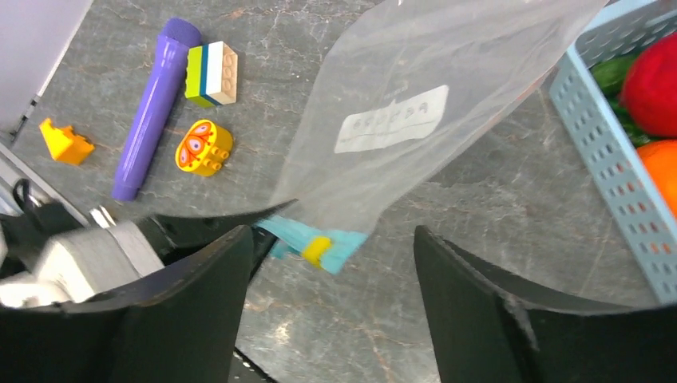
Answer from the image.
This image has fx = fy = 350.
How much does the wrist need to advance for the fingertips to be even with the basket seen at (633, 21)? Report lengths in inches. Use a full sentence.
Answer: Projected onto the approach axis, the distance from the fingertips to the basket comes to 6.5 inches.
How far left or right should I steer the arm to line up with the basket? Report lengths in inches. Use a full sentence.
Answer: For the fingers to line up with the basket, the hand should shift 8.3 inches to the right.
